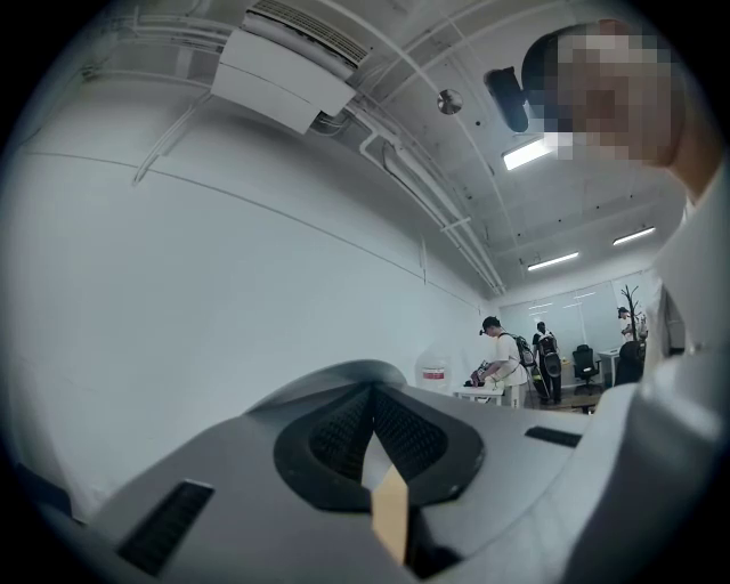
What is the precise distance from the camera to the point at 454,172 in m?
2.12

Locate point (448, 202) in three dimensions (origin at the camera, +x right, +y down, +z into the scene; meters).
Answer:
(0.850, -0.956, 1.572)

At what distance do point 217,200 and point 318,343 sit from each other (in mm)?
1029

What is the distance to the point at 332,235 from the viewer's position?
1.22m

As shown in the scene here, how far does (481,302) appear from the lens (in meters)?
3.79

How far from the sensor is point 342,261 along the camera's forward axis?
1.23 m

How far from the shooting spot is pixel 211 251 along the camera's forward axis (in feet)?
2.21

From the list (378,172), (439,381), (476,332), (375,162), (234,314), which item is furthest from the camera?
(476,332)

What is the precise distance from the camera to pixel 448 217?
1858mm

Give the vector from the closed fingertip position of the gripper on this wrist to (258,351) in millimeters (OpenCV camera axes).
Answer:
(-544, 233, 629)

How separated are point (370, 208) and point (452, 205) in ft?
2.89

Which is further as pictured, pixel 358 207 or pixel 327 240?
pixel 358 207

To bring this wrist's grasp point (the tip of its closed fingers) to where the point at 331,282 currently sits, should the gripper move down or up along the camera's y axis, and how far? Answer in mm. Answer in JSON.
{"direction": "up", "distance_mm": 130}

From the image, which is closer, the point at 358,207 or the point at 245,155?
the point at 245,155

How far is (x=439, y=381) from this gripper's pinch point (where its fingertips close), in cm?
159.3

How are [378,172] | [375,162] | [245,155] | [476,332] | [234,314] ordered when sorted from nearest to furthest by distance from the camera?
[234,314] < [245,155] < [375,162] < [378,172] < [476,332]

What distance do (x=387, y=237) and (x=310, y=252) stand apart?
894 mm

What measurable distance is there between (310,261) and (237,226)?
1.571 feet

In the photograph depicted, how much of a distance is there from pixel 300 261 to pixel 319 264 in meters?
0.13

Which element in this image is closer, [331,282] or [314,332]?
[314,332]

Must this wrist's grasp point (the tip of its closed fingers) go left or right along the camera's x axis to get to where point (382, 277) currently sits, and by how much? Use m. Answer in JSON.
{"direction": "right", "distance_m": 0.126}

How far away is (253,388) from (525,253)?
17.832 ft

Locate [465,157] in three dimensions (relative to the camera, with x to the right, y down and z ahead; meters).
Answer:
(1.278, -1.766, 1.699)

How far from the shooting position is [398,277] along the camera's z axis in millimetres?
1647

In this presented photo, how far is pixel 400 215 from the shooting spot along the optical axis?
201.0 centimetres

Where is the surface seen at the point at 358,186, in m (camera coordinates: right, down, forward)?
(-0.088, -1.099, 1.587)

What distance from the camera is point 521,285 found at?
3.76 m
